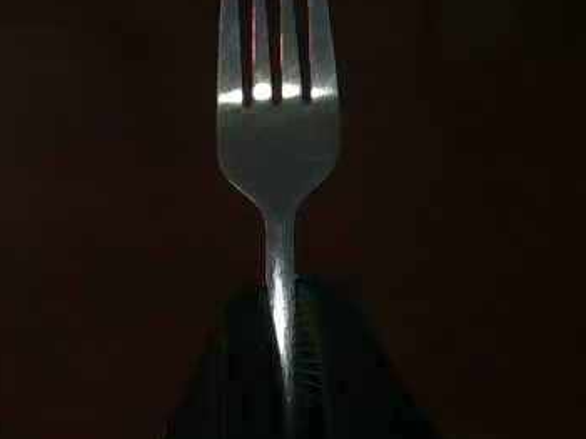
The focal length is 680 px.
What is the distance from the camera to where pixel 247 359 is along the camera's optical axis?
0.268ft

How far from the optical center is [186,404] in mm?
81

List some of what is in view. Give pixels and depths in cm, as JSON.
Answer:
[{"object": "silver fork", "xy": [279, 119], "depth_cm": 12.2}]

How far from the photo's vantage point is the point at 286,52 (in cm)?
13.5

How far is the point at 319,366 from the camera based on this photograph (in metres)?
0.079

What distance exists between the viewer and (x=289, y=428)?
7.3cm

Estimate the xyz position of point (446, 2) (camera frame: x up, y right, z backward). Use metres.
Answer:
(0.103, 0.072, -0.332)

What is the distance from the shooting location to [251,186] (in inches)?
4.65

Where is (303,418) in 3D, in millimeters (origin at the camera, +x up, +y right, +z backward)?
(-21, 1, -74)

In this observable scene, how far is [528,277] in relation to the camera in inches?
8.41

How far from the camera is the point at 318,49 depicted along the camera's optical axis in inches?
5.82
